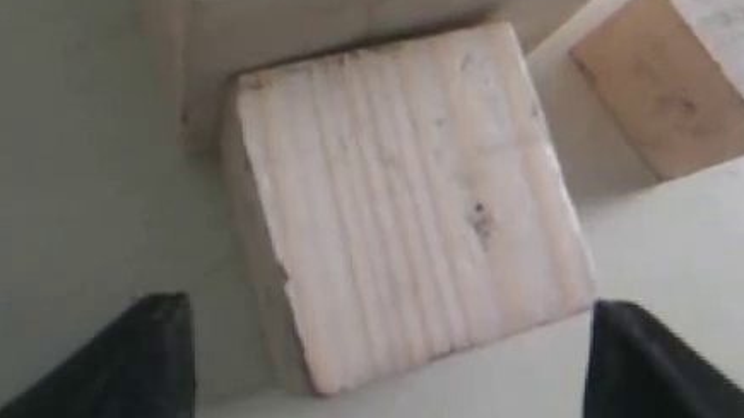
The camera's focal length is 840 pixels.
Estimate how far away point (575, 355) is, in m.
0.183
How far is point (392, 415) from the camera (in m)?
0.171
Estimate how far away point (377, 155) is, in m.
0.132
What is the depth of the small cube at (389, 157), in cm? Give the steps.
True span ≈ 4.9 cm
Opposite edges: (361, 50), (443, 354)
Span in pixels = √((443 - 361)² + (354 - 50)²) = 315 px
Distance from the camera = focal length · true span / span in pixels = 840 · 4.9 / 315 = 13.1 cm
